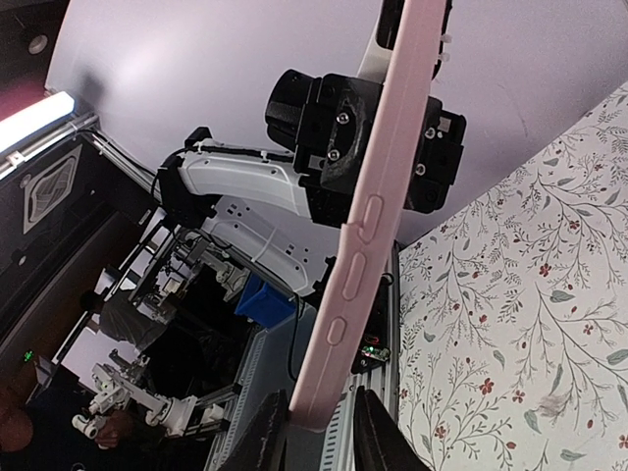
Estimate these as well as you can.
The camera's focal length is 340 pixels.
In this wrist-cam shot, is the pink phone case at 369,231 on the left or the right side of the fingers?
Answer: Right
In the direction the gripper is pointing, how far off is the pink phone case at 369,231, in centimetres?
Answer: About 0.9 centimetres
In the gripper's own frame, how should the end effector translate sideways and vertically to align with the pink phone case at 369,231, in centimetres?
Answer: Right 1.1 centimetres, up 5.4 centimetres
